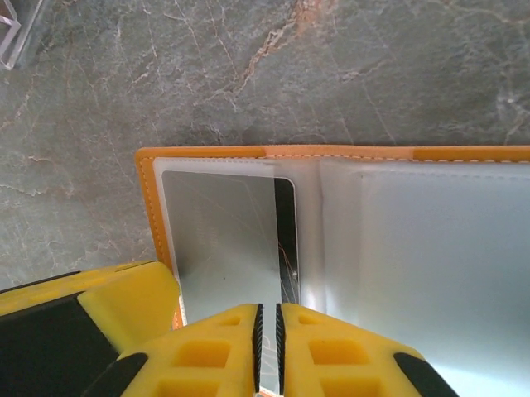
**Question:** Give a pixel on a whitish-silver credit card, and its distance along the optical axis in millimetres. Don't guess: give missing if it isn't shown.
**Answer:** (222, 231), 112 mm

